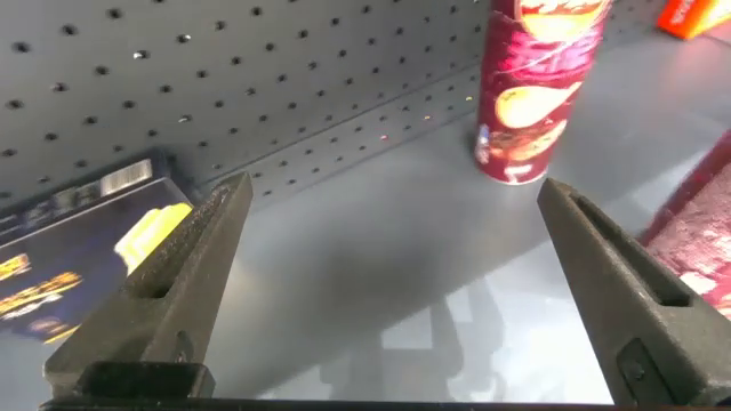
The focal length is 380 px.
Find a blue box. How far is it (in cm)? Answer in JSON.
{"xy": [69, 263], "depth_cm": 25.3}
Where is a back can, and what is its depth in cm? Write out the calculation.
Position in the image: (531, 93)
Endpoints: (481, 78), (577, 95)
Apparent span = √((577 − 481)² + (95 − 78)²) = 97 px
Physical span ≈ 6.5 cm
Depth = focal length × physical span / apparent span = 380 × 6.5 / 97 = 25.5 cm
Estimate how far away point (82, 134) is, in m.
0.23
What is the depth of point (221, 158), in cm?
29.7
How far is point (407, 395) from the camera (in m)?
0.24
